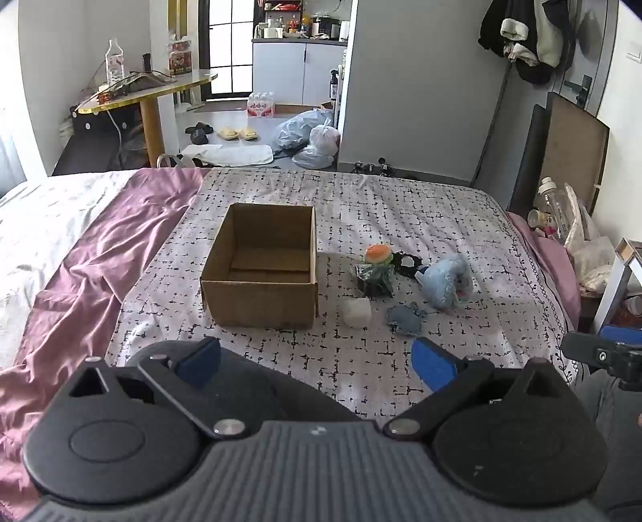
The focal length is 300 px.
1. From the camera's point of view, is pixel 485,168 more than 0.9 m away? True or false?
true
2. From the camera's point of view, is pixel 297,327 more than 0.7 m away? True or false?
false
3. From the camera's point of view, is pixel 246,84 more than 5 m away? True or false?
false
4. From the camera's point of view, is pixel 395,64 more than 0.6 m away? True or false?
true
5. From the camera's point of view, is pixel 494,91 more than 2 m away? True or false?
false
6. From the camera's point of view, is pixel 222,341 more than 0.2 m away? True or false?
true
